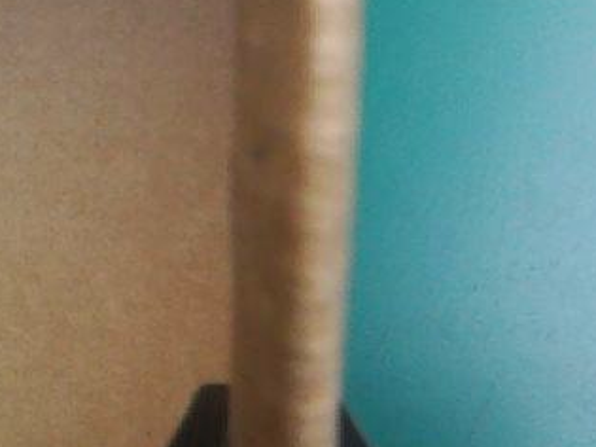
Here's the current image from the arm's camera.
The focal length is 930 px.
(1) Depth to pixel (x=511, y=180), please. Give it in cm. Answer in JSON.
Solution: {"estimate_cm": 39.3}
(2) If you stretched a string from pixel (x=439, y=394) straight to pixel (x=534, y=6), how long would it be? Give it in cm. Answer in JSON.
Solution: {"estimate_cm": 17.6}
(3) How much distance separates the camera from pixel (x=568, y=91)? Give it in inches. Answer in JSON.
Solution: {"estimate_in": 15.8}
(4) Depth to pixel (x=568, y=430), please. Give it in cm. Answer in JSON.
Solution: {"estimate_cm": 35.6}
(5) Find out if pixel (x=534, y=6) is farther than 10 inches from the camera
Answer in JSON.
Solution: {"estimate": true}
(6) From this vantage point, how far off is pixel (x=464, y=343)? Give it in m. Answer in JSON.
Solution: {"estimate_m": 0.376}
